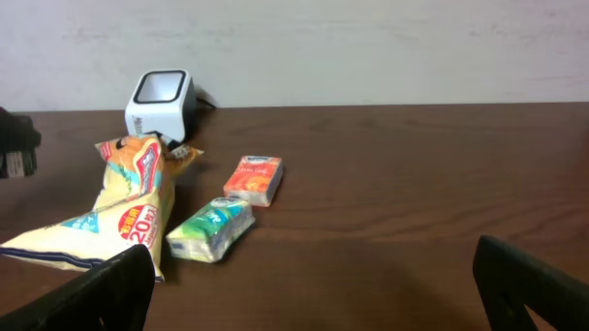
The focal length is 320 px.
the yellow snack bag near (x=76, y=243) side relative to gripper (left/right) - left
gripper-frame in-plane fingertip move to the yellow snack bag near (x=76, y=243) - left by 19 centimeters and down by 10 centimeters
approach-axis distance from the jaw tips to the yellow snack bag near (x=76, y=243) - 13 centimeters
